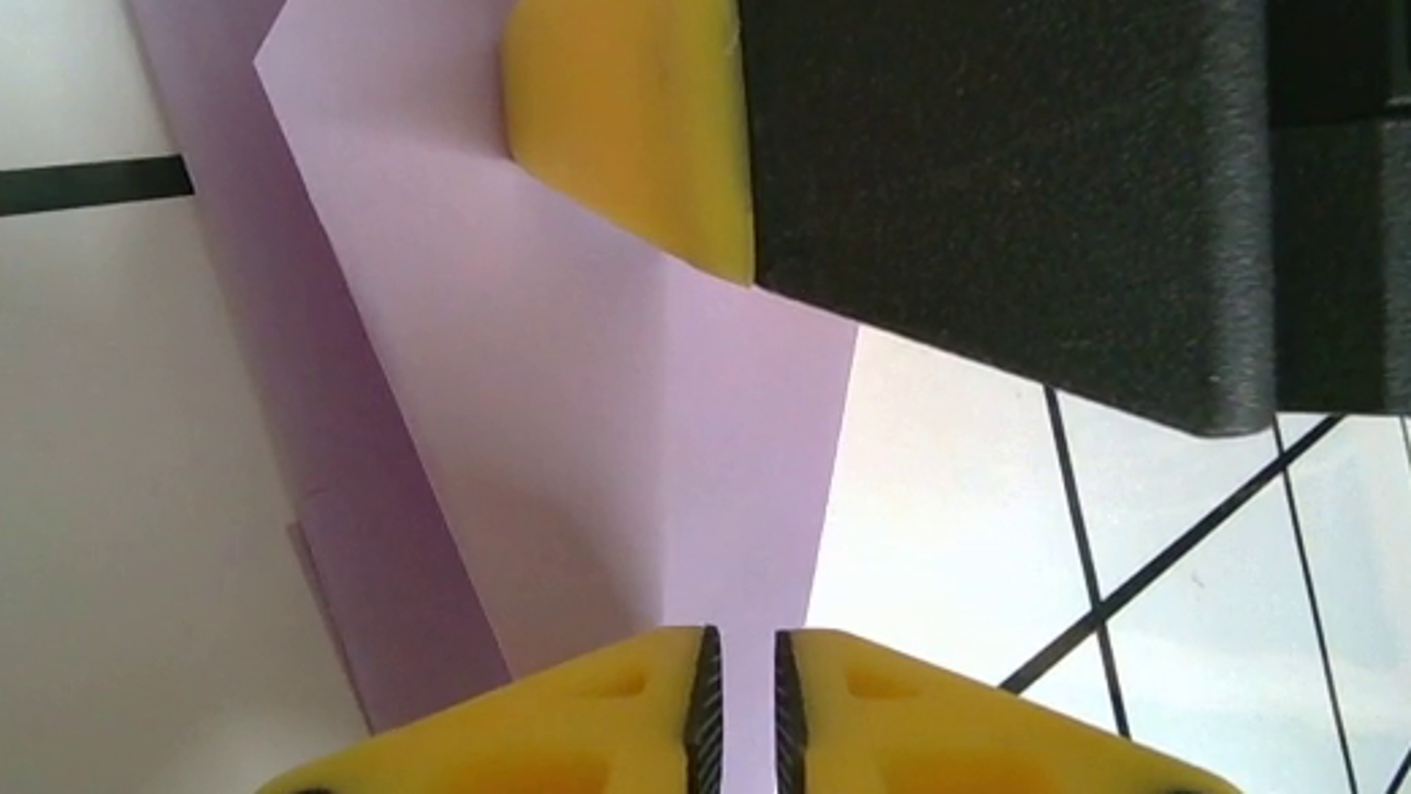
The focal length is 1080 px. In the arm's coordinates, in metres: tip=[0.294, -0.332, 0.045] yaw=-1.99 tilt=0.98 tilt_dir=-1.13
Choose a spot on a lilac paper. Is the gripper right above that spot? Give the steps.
Lilac paper: at (621, 413)
Going straight down, the gripper lands at: (520, 644)
Offset right in the image: about 0.012 m
Offset up in the image: about 0.026 m
Image right, in the arm's axes = (cos(yaw), sin(yaw)) = (cos(-1.99), sin(-1.99)) = (-0.407, -0.913)
Image up, in the arm's axes = (-sin(yaw), cos(yaw)) = (0.913, -0.407)
Move = offset right * image right + offset up * image up = 0.012 * (-0.407, -0.913) + 0.026 * (0.913, -0.407) = (0.019, -0.022) m
New position = tip + move = (0.294, -0.332) + (0.019, -0.022) = (0.313, -0.354) m
Distance to move = sqrt(0.019^2 + (-0.022)^2) = 0.029 m
Lined up (within 0.02 m)? 0.029 >= 0.02, so no
